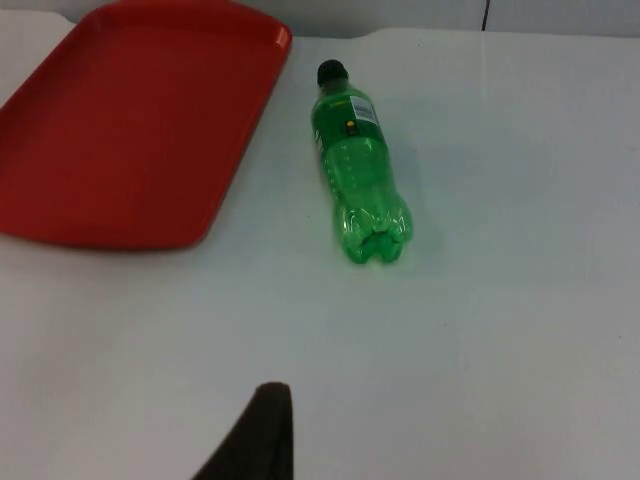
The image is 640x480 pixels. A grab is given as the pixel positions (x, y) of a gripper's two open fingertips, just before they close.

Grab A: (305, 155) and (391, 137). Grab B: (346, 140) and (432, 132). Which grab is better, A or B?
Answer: A

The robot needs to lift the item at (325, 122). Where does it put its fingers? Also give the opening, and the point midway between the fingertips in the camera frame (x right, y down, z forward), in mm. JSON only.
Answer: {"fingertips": [[306, 152], [391, 140]], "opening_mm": 78, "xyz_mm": [27, -99, 543]}

